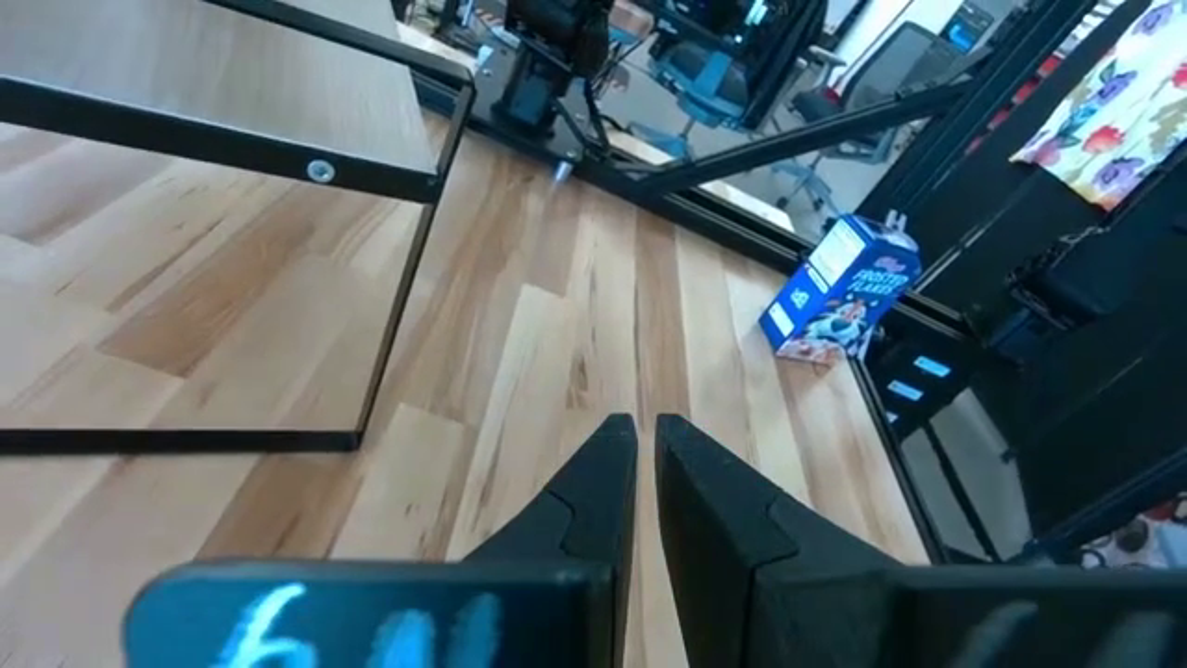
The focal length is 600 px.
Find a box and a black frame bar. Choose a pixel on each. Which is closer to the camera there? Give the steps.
Box: at (859, 271), depth ~ 46.2 cm
Black frame bar: at (56, 110), depth ~ 14.4 cm
Depths: 14.4 < 46.2
Closer: black frame bar
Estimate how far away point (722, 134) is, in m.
3.12
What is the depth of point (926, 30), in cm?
347.2
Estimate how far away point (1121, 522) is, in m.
1.89
